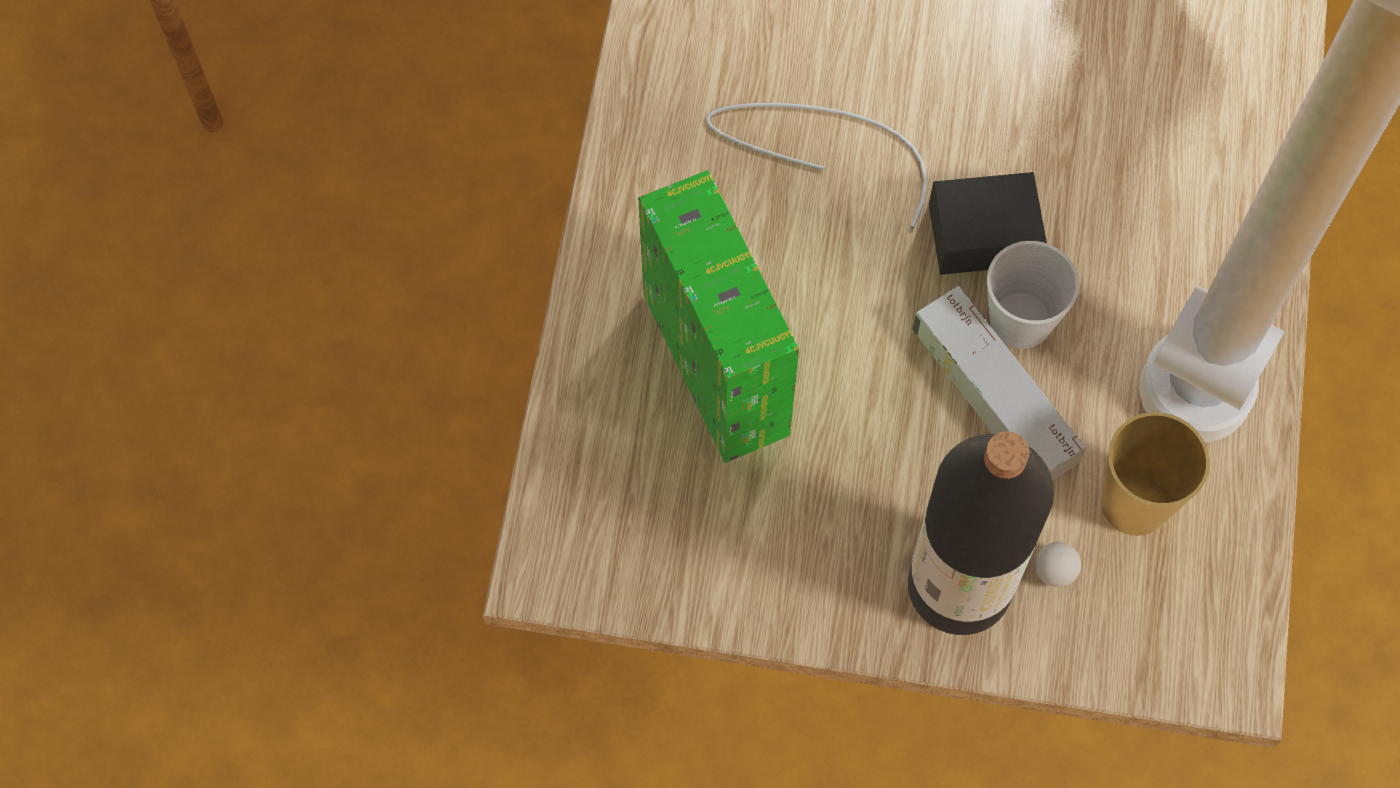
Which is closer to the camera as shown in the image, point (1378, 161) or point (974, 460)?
point (974, 460)

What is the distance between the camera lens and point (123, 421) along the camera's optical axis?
269.6cm

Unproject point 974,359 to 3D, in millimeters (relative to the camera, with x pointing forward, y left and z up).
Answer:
(1882, -235, 30)

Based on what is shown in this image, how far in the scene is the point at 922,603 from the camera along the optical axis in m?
1.806

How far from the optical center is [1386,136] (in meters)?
2.849

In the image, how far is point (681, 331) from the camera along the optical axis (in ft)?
6.003

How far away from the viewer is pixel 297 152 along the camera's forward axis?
2.840 m

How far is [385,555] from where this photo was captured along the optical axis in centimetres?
263.0

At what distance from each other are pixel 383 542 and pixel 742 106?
0.868 meters

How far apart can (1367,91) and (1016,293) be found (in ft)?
1.881

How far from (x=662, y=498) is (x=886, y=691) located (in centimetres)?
77.9

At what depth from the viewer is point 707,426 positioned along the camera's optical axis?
74.61 inches

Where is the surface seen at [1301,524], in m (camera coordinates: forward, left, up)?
(2.645, -0.723, -0.157)

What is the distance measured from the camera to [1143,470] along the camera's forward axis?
1.870 m

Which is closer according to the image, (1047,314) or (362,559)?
(1047,314)

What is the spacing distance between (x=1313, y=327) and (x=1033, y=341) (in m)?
0.965

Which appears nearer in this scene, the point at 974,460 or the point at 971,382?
the point at 974,460
